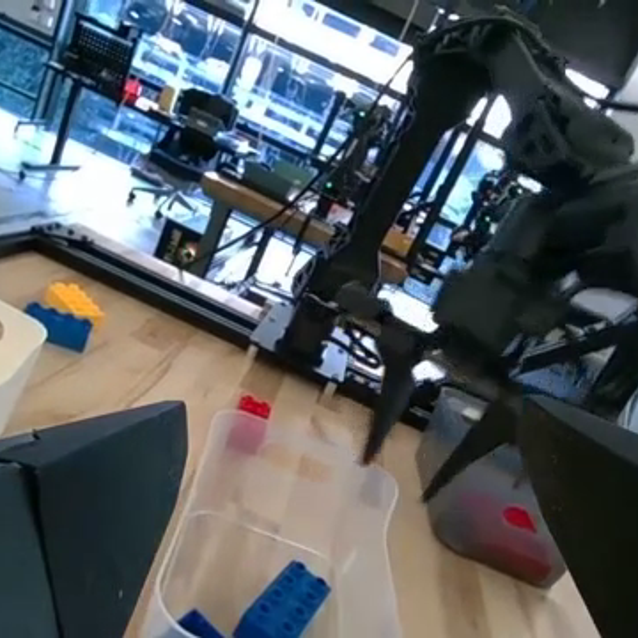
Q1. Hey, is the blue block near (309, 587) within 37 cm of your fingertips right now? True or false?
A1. true

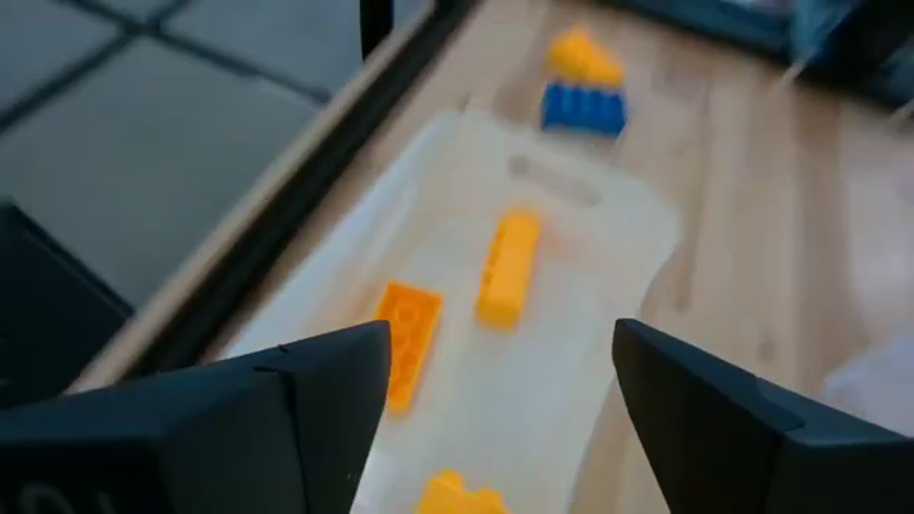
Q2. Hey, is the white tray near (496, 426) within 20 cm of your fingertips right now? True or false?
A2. true

